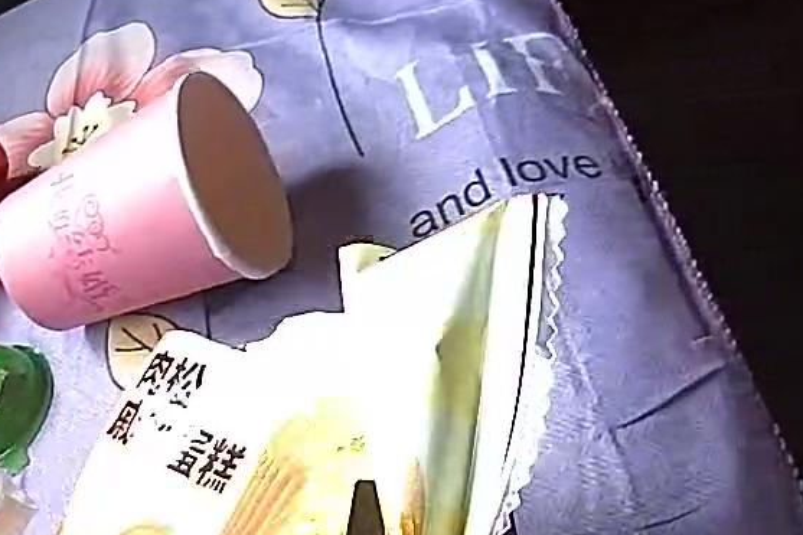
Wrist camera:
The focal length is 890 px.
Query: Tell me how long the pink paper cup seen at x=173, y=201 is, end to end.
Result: 10.0cm.
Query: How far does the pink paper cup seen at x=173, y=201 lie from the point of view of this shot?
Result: 24.7cm.
